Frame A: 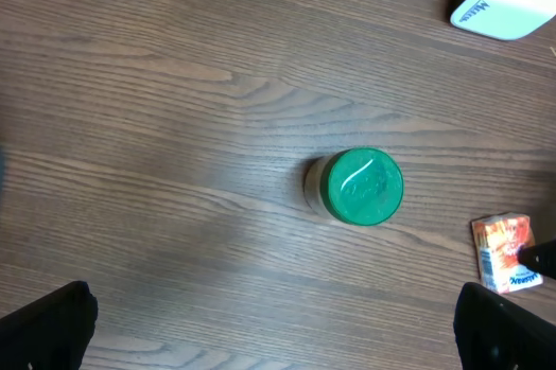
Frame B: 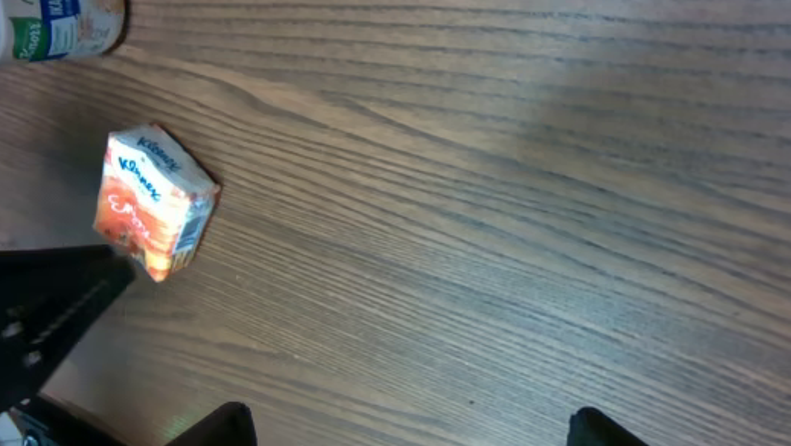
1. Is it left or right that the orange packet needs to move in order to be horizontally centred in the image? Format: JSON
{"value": "right"}
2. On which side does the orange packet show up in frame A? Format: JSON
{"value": "right"}
